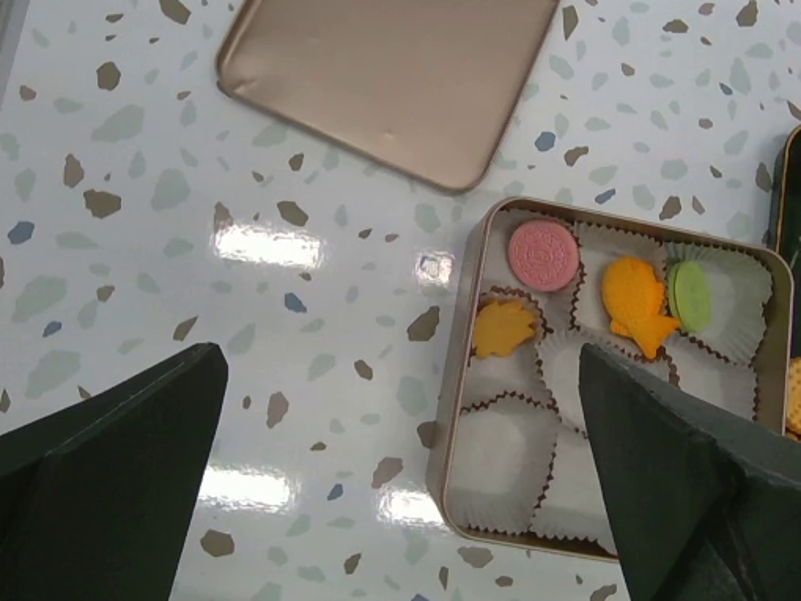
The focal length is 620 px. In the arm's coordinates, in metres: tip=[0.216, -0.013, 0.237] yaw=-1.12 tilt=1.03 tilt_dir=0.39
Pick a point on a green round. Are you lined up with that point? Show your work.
Green round: at (691, 288)
Where the gripper would land if lowered vertically: (379, 361)
Offset right in the picture ≈ 0.188 m
Offset up in the picture ≈ 0.044 m
Picture right, in the arm's axes = (cos(yaw), sin(yaw)) = (cos(-1.12), sin(-1.12)) = (0.436, -0.900)
Picture up, in the arm's axes = (-sin(yaw), cos(yaw)) = (0.900, 0.436)
Move = offset right × picture right + offset up × picture up = 0.188 × (0.436, -0.900) + 0.044 × (0.900, 0.436) = (0.122, -0.150) m
Goal = tip + move = (0.216, -0.013) + (0.122, -0.150) = (0.338, -0.163) m
Distance to move = √(0.122² + (-0.150)²) = 0.193 m
Lined up (within 0.02 m)? 0.193 ≥ 0.02, so no
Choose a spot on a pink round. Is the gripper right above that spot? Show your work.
Pink round: at (543, 257)
Where the gripper would land if lowered vertically: (379, 361)
Offset right in the picture ≈ 0.096 m
Offset up in the picture ≈ 0.061 m
Picture right, in the arm's axes = (cos(yaw), sin(yaw)) = (cos(-1.12), sin(-1.12)) = (0.436, -0.900)
Picture up, in the arm's axes = (-sin(yaw), cos(yaw)) = (0.900, 0.436)
Move = offset right × picture right + offset up × picture up = 0.096 × (0.436, -0.900) + 0.061 × (0.900, 0.436) = (0.097, -0.060) m
Goal = tip + move = (0.216, -0.013) + (0.097, -0.060) = (0.313, -0.073) m
Distance to move = √(0.097² + (-0.060)²) = 0.114 m
Lined up (within 0.02 m)? 0.114 ≥ 0.02, so no
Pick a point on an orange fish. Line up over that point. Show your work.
Orange fish: at (631, 288)
Where the gripper would land if lowered vertically: (379, 361)
Offset right in the picture ≈ 0.151 m
Offset up in the picture ≈ 0.044 m
Picture right, in the arm's axes = (cos(yaw), sin(yaw)) = (cos(-1.12), sin(-1.12)) = (0.436, -0.900)
Picture up, in the arm's axes = (-sin(yaw), cos(yaw)) = (0.900, 0.436)
Move = offset right × picture right + offset up × picture up = 0.151 × (0.436, -0.900) + 0.044 × (0.900, 0.436) = (0.105, -0.117) m
Goal = tip + move = (0.216, -0.013) + (0.105, -0.117) = (0.321, -0.130) m
Distance to move = √(0.105² + (-0.117)²) = 0.157 m
Lined up to begin with (within 0.02 m)? 0.157 ≥ 0.02, so no
